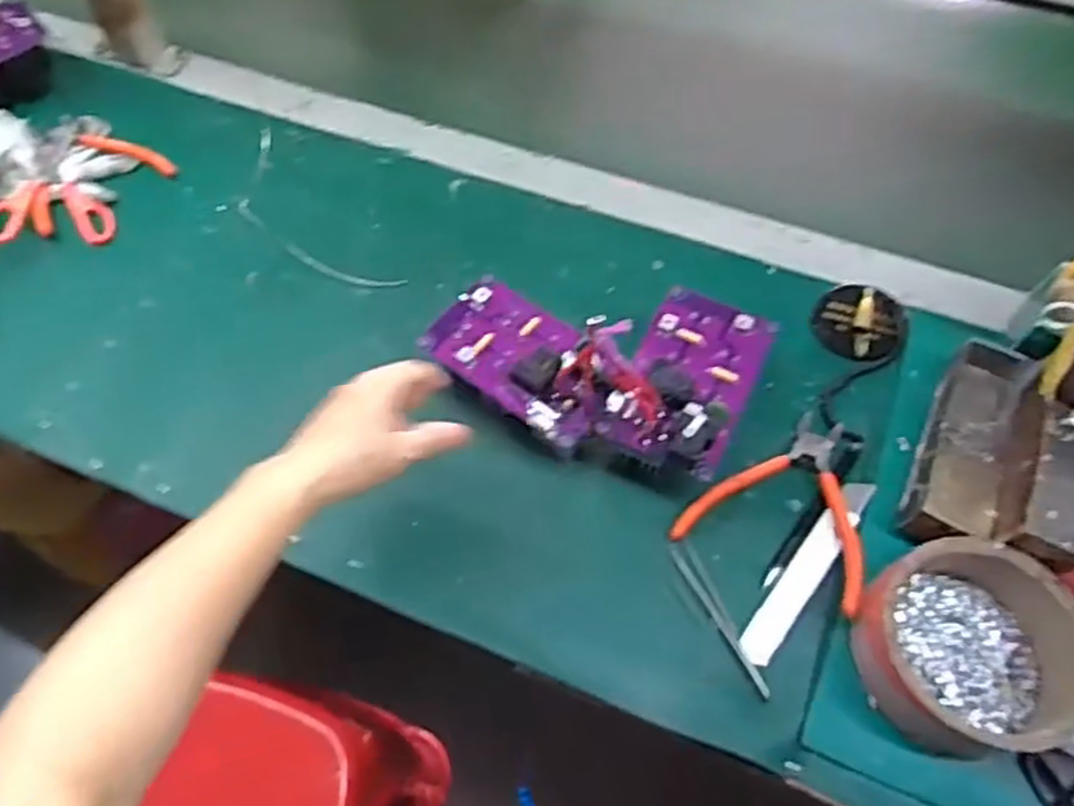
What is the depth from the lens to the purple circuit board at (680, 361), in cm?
58.1
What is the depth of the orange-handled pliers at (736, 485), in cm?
58.5
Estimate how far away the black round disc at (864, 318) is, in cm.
65.6
